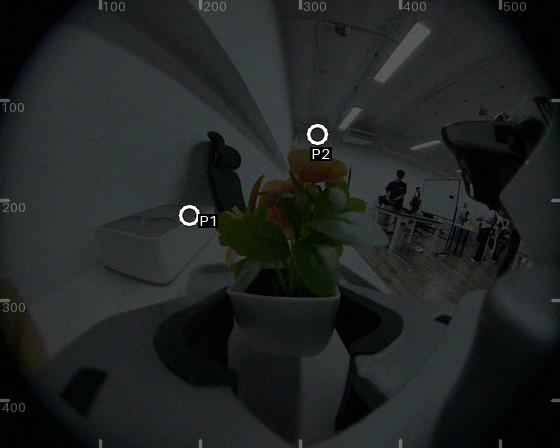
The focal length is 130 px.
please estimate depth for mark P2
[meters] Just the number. 4.30
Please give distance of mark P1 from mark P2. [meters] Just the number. 5.42
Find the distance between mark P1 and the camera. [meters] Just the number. 0.27
